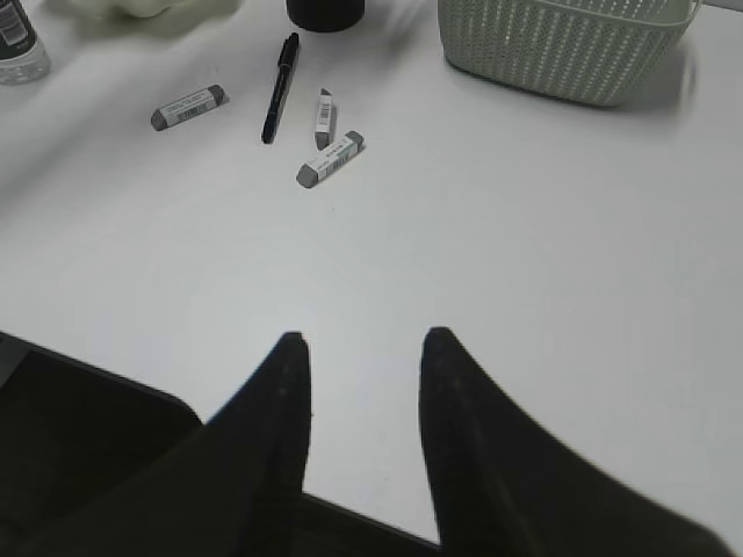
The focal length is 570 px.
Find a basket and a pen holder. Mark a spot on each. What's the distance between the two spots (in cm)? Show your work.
Basket: pixel (584, 51), depth ≈ 44.1 cm
Pen holder: pixel (323, 16), depth ≈ 53.0 cm
Gap in the image plane ≈ 21.8 cm
Depth gap = 53.0 − 44.1 = 8.9 cm
Distance = √(gap in the image plane² + depth gap²) = √(21.8² + 8.9²) = 23.5 cm
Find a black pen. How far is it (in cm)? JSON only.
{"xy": [287, 58], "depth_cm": 50.5}
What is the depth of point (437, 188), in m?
0.432
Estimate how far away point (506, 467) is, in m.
0.072
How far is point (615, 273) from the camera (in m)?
0.390
